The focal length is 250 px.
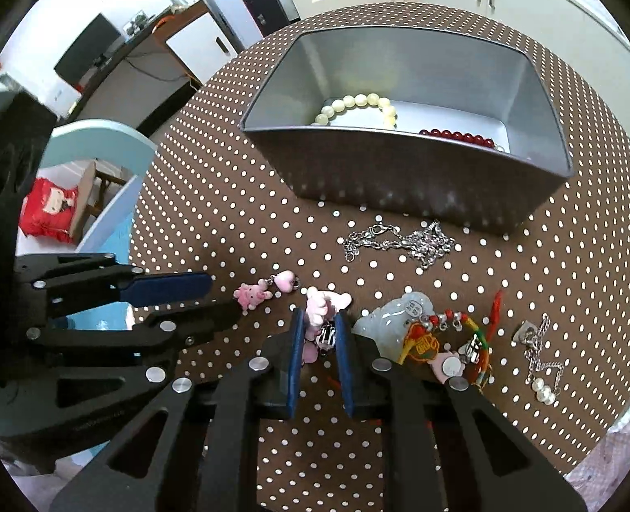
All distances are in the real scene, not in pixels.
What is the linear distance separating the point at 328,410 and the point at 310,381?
0.061 ft

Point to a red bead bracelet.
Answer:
(457, 136)

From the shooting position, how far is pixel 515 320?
95 millimetres

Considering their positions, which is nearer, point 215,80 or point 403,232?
point 403,232

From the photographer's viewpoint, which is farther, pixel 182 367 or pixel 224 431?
pixel 182 367

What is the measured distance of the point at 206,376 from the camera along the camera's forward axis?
0.14 metres

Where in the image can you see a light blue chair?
[114, 151]

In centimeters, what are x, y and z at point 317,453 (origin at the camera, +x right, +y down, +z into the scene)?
(0.1, 10.9, 10.7)

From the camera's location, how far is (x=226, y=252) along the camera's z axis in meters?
0.15

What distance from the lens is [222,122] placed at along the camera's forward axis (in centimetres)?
19.5

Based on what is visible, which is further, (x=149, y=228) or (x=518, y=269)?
(x=149, y=228)

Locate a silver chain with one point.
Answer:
(400, 241)

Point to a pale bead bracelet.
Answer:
(359, 104)

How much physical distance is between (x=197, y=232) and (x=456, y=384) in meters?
0.18

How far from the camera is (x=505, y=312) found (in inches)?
3.87

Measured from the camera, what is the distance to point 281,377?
72 millimetres

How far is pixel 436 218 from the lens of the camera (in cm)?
12.1

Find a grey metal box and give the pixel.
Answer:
[400, 179]

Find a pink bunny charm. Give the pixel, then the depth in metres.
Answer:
(250, 295), 0.140 metres

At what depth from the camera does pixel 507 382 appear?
0.09m

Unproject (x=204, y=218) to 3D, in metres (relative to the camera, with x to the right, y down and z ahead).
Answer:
(-0.080, -0.027, 0.168)

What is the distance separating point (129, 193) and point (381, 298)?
2.343ft

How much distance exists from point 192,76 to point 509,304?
1.47 metres
